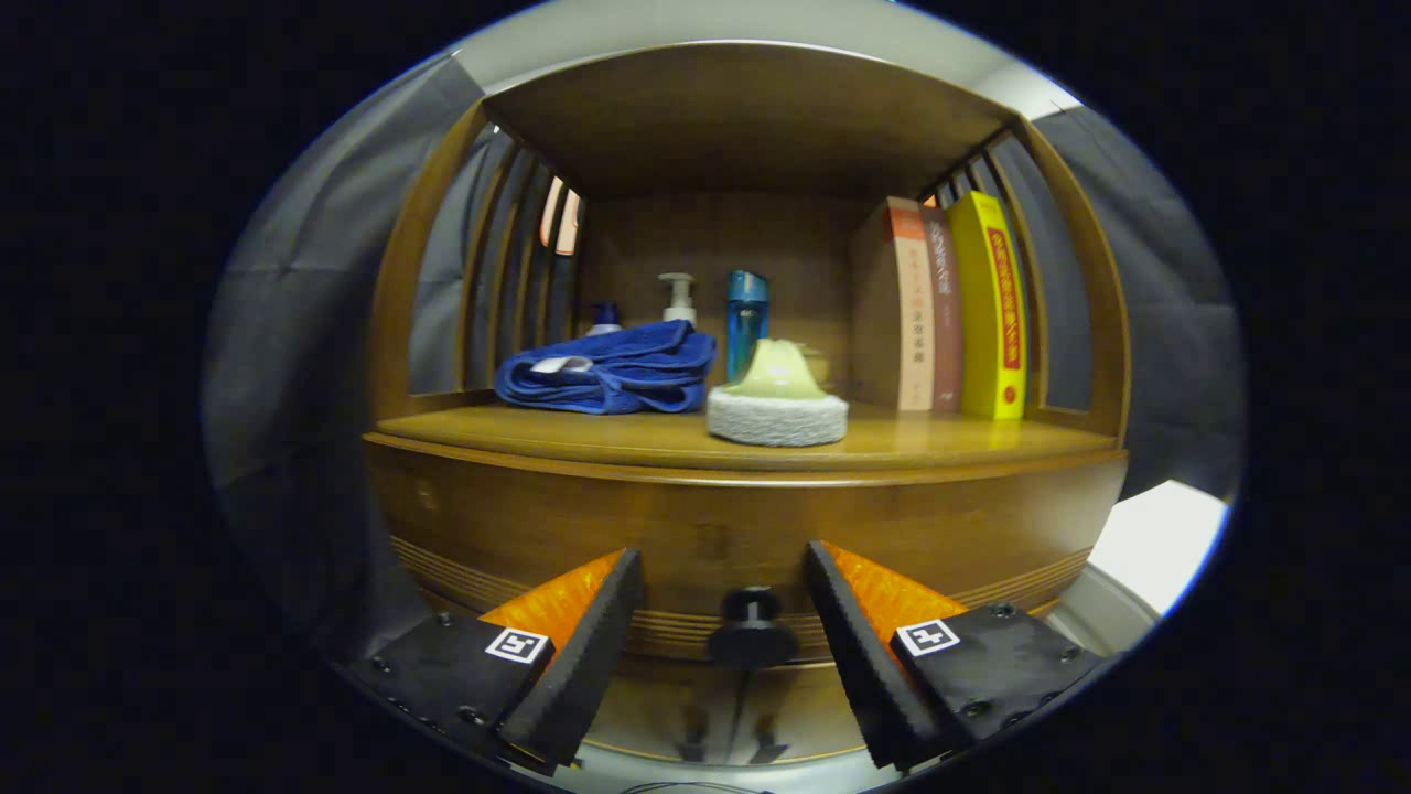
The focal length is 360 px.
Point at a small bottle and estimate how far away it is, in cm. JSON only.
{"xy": [604, 318], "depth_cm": 48.4}
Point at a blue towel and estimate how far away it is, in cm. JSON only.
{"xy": [654, 360], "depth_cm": 29.1}
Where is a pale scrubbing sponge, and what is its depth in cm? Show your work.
Pixel: (756, 420)
Endpoints: (707, 413), (845, 424)
Span in pixels = √((845 − 707)² + (424 − 413)²) = 138 px
Physical span ≈ 7.7 cm
Depth = focal length × physical span / span in pixels = 360 × 7.7 / 138 = 20.1 cm
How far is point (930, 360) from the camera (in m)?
0.335
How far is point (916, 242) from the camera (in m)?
0.315
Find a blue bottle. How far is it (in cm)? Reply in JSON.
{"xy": [746, 310], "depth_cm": 45.4}
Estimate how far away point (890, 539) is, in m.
0.147
